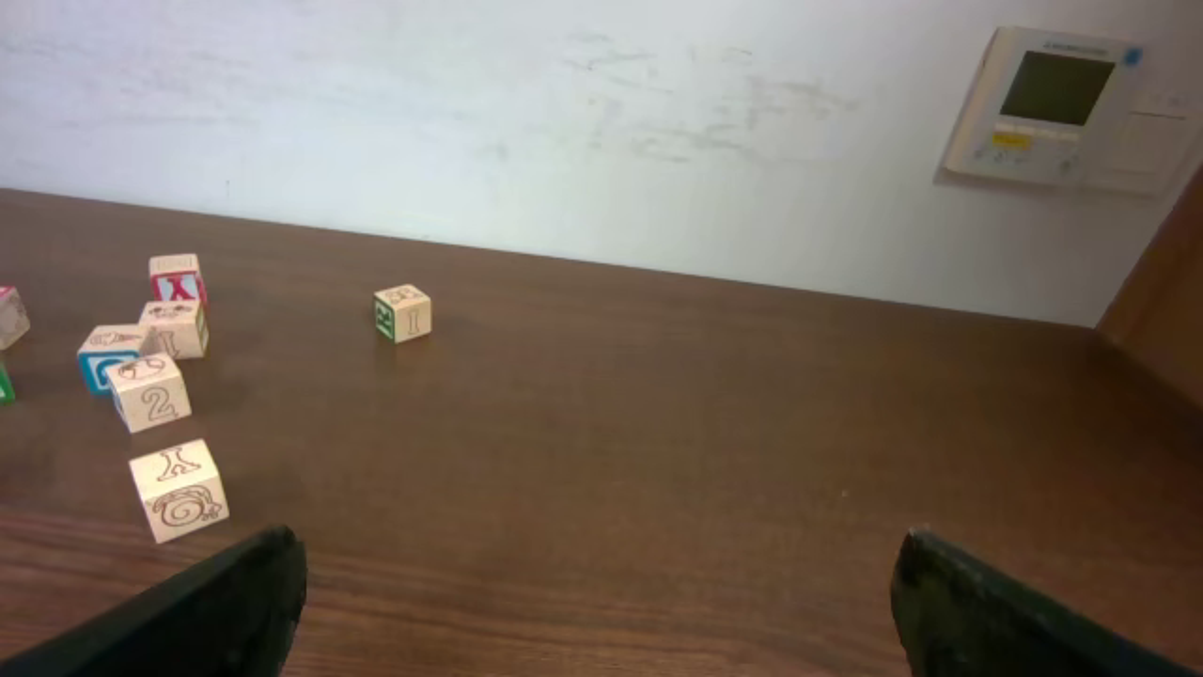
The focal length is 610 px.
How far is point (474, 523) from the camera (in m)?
0.31
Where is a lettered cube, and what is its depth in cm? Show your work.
Pixel: (177, 480)
Edges: (167, 450), (193, 528)
Apparent size = sqrt((193 - 167)**2 + (528 - 450)**2) = 82 px
Real size ~ 3.9 cm
Depth = focal length * real size / apparent size = 610 * 3.9 / 82 = 29.0 cm
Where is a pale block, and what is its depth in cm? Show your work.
Pixel: (153, 403)
Edges: (140, 360), (158, 423)
Apparent size = sqrt((158 - 140)**2 + (423 - 360)**2) = 66 px
Real size ~ 3.7 cm
Depth = focal length * real size / apparent size = 610 * 3.7 / 66 = 34.2 cm
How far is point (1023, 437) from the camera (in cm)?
45.4
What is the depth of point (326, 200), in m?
0.61
